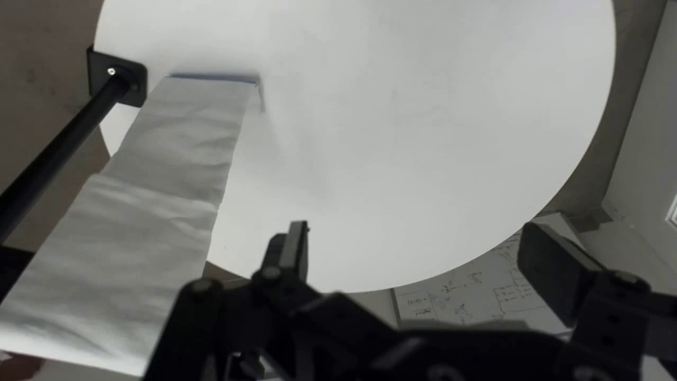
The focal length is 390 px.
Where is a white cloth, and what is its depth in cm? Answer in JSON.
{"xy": [85, 307], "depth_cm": 33.7}
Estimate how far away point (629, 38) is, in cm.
139.2
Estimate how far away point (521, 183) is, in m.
0.792
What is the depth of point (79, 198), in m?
0.412
